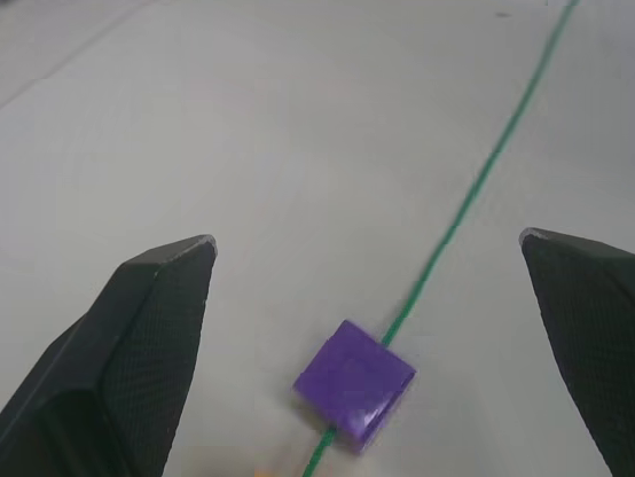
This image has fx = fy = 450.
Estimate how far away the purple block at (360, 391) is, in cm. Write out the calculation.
Real span ~ 2.6 cm
Opposite edges: (315, 357), (389, 413)
Span in pixels = sqrt((389 - 315)**2 + (413 - 357)**2) = 93 px
Distance from the camera = focal length * real span / span in pixels = 450 * 2.6 / 93 = 12.6 cm
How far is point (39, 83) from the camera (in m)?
0.294
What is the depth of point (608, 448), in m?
0.072
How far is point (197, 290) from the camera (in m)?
0.092
